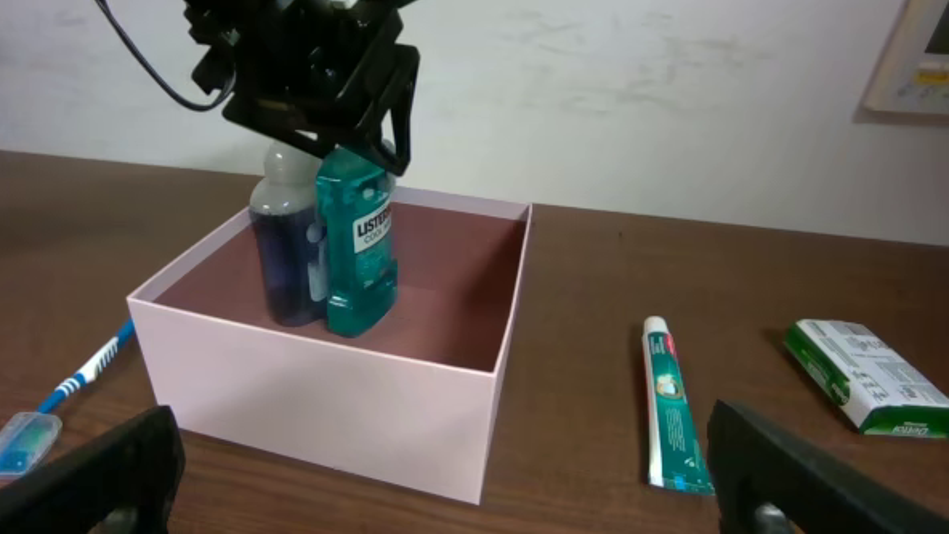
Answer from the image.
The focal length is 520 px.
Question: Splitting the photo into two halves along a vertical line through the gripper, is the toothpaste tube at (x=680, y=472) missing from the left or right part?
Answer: left

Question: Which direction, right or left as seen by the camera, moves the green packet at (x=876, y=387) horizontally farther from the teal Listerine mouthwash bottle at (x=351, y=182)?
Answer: right

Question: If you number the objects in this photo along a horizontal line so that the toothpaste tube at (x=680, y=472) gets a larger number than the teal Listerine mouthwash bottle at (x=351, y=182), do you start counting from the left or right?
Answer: left

